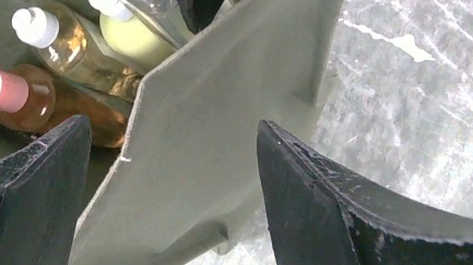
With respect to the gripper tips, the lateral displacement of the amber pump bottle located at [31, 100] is 122mm to the left.
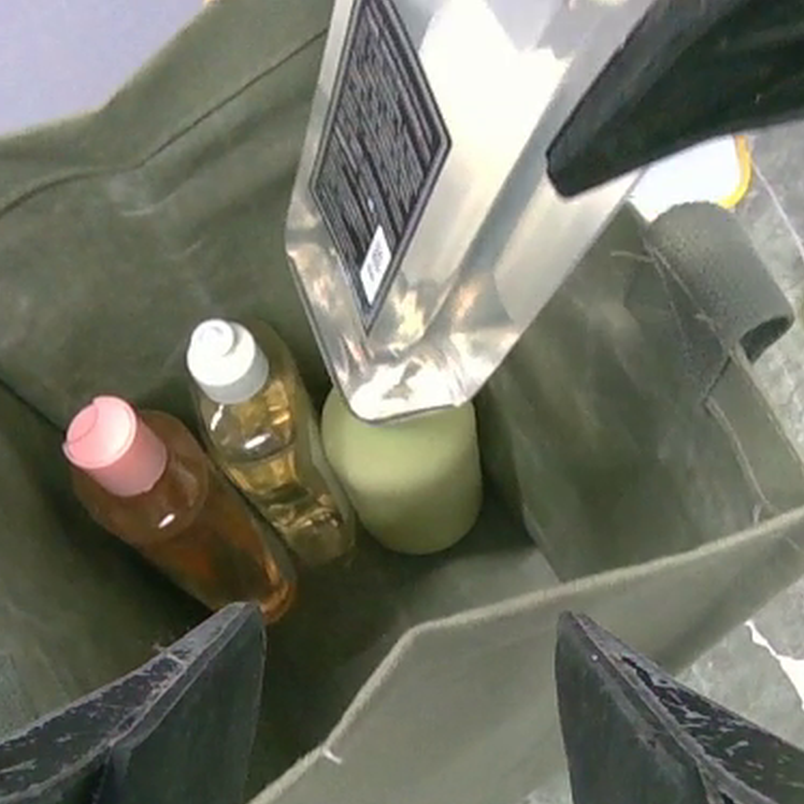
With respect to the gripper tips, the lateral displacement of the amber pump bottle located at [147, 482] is 112mm to the left.
